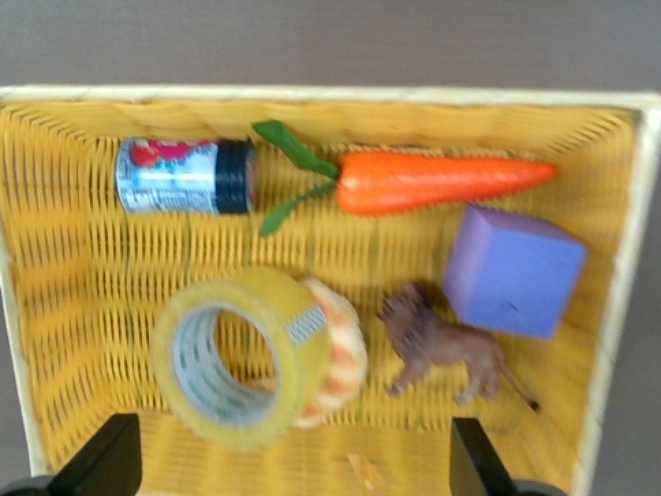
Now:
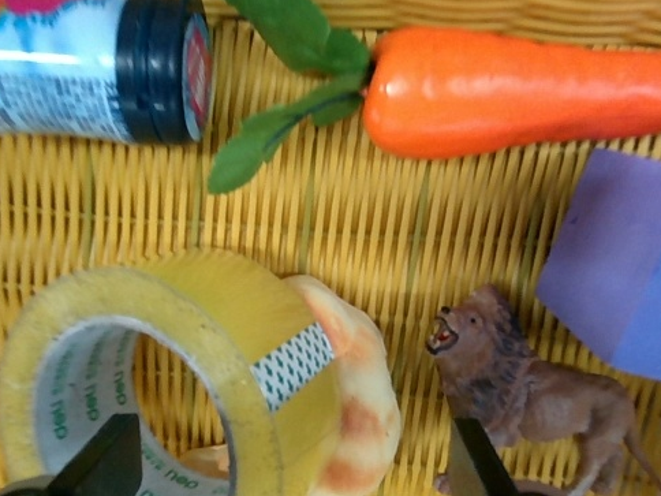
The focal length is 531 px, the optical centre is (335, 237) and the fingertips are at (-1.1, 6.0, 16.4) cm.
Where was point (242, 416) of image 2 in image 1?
[281, 350]
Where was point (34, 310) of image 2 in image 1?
[173, 301]
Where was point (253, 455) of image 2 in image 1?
[286, 370]
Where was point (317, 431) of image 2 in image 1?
[318, 359]
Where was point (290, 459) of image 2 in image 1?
[304, 374]
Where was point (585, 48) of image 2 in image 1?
[449, 158]
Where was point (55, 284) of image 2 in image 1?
[184, 288]
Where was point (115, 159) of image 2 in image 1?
[203, 218]
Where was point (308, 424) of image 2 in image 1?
[313, 356]
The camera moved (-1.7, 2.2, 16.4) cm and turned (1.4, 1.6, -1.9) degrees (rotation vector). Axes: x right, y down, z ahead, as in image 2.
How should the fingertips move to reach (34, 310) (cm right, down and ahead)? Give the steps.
Match in image 1: (173, 301)
Lens distortion: small
Without the rotation = (173, 301) rotated by (-1.4, -1.6, 1.9) degrees = (154, 309)
Parallax in x = 154 - 34 = 120 px
Pixels from centre = 154 - 335 = -181 px
Depth = (focal length * move right - pixels from centre * move ahead) / parallax = (531 * (-1.7) - (-181) * 16.4) / 120 = (-902.7 - (-2968.4)) / 120 = 2065.7 / 120 = 17.2 cm
Right of the camera = (x - centre x) * depth / focal length = (34 - 335) * 17.2 / 531 = -9.7 cm
Down from the camera = (y - centre y) * depth / focal length = (310 - 237) * 17.2 / 531 = 2.4 cm
From the fingertips = (right, down, depth) - fingertips = (-9.7, 2.4, 17.2) - (-1.1, 6.0, 16.4) = (-8.6, -3.6, 0.8) cm
Would closing now pinch that exact spot? no
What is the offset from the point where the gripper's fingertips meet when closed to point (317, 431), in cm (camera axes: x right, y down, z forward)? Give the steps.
Match in image 1: (318, 359)
Lens distortion: small
Without the rotation = (318, 359) rotated by (-1.4, -1.6, 1.9) degrees = (299, 372)
Parallax in y = 372 - 431 = -59 px
Pixels from centre = 372 - 237 = 135 px
Depth = (focal length * move down - pixels from centre * move ahead) / parallax = (531 * 2.2 - 135 * 16.4) / (-59) = (1168.2 - 2214) / (-59) = -1045.8 / (-59) = 17.7 cm
Right of the camera = (x - centre x) * depth / focal length = (317 - 335) * 17.7 / 531 = -0.6 cm
Down from the camera = (y - centre y) * depth / focal length = (431 - 237) * 17.7 / 531 = 6.5 cm
From the fingertips = (right, down, depth) - fingertips = (-0.6, 6.5, 17.7) - (-1.1, 6.0, 16.4) = (0.5, 0.5, 1.3) cm
Would closing now pinch that exact spot? maybe
